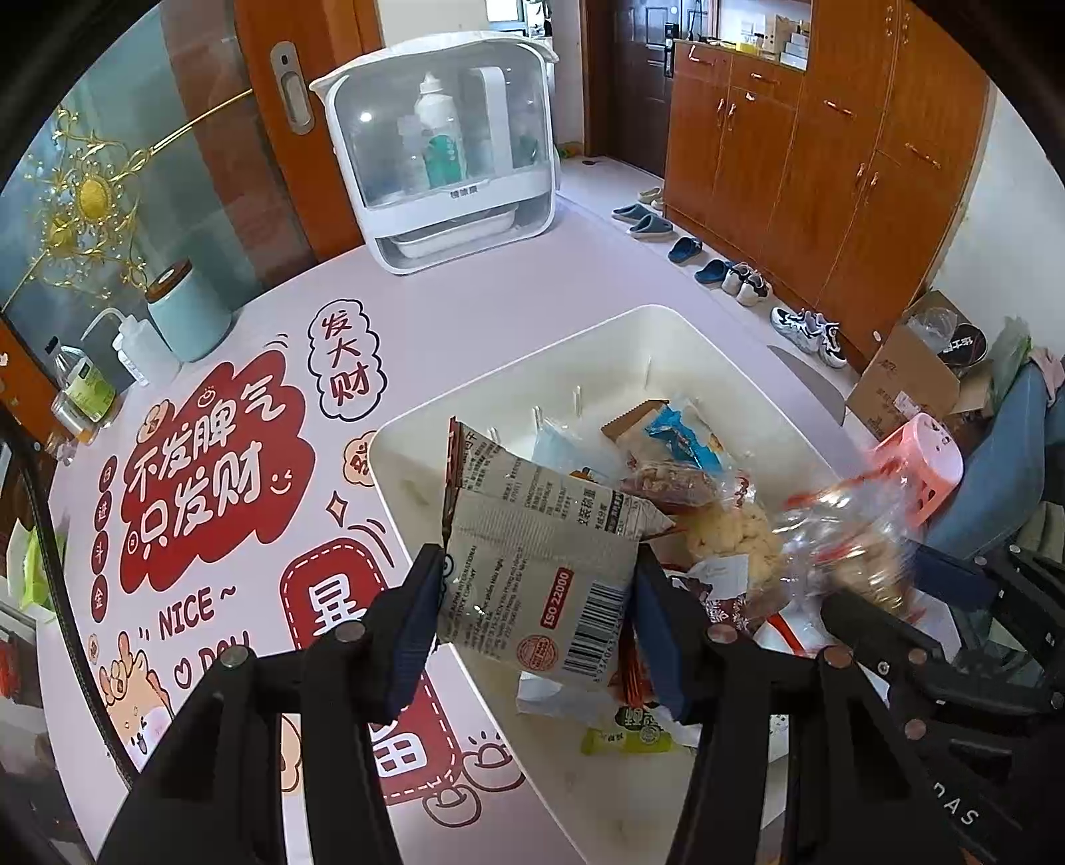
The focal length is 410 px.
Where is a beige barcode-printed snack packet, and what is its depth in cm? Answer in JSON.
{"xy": [541, 545], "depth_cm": 10.2}
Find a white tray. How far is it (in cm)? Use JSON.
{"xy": [608, 785], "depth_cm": 19.3}
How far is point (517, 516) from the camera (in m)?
0.104
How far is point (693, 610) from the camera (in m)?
0.081
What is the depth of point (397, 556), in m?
0.289
